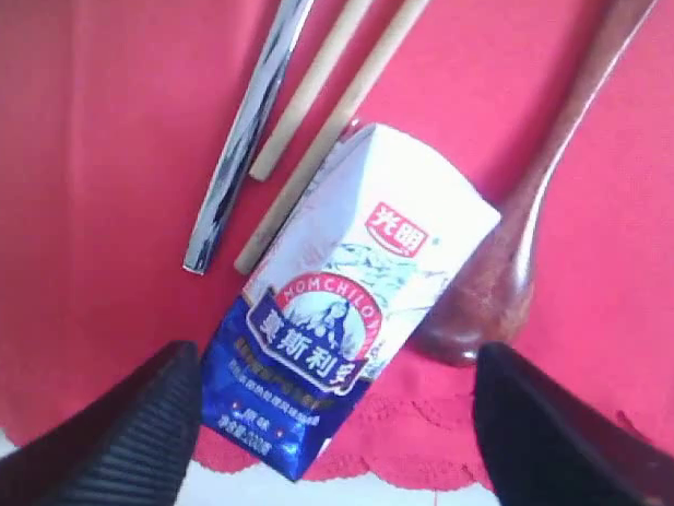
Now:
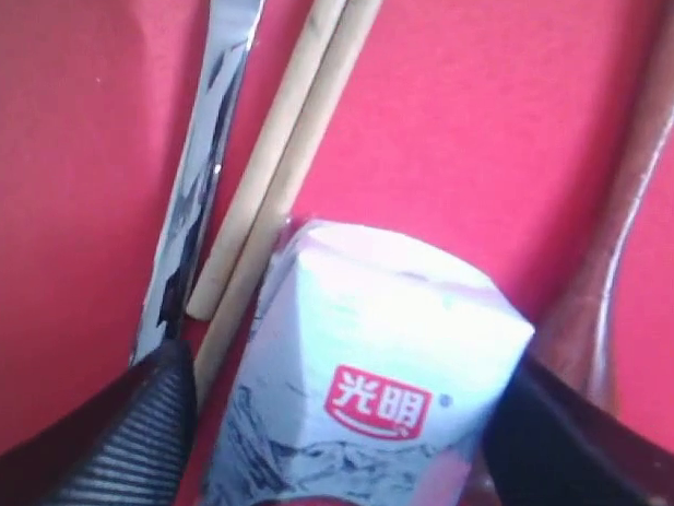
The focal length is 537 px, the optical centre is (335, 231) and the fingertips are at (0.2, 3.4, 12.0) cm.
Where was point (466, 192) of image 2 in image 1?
[454, 117]
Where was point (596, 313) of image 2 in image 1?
[530, 207]
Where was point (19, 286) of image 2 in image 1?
[127, 140]
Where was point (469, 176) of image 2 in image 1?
[457, 105]
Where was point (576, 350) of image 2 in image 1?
[510, 233]
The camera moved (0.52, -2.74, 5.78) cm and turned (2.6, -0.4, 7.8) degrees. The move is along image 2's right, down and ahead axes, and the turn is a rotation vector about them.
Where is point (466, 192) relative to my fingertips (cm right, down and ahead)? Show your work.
Same point in image 1: (454, 117)
Lens distortion: small
With the camera's turn undone = (454, 117) rotated by (-2.6, 0.4, -7.8) degrees = (442, 127)
Shift in y = 127 - 192 = -65 px
Pixels from centre = 127 - 231 = -104 px
Depth = (focal length * move down - pixels from centre * move ahead) / shift = (537 * (-2.74) - (-104) * 5.78) / (-65) = (-1471.38 - (-601.12)) / (-65) = -870.26 / (-65) = 13.4 cm
Right of the camera = (x - centre x) * depth / focal length = (466 - 335) * 13.4 / 537 = 3.3 cm
Down from the camera = (y - centre y) * depth / focal length = (192 - 231) * 13.4 / 537 = -1.0 cm
Offset = (right, down, depth) - fingertips = (3.3, -1.0, 13.4) - (0.2, 3.4, 12.0) = (3.1, -4.4, 1.4) cm
If I closed now, would that point be between the fingertips? no
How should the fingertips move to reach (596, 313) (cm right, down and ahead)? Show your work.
Same point in image 1: (530, 207)
Lens distortion: small
With the camera's turn undone = (530, 207) rotated by (-2.6, 0.4, -7.8) degrees = (530, 205)
Shift in y = 205 - 313 = -108 px
Pixels from centre = 205 - 231 = -26 px
Depth = (focal length * move down - pixels from centre * move ahead) / shift = (537 * (-2.74) - (-26) * 5.78) / (-108) = (-1471.38 - (-150.28)) / (-108) = -1321.1 / (-108) = 12.2 cm
Right of the camera = (x - centre x) * depth / focal length = (596 - 335) * 12.2 / 537 = 5.9 cm
Down from the camera = (y - centre y) * depth / focal length = (313 - 231) * 12.2 / 537 = 1.9 cm
Offset = (right, down, depth) - fingertips = (5.9, 1.9, 12.2) - (0.2, 3.4, 12.0) = (5.7, -1.5, 0.2) cm
If I closed now, would that point be between the fingertips? no
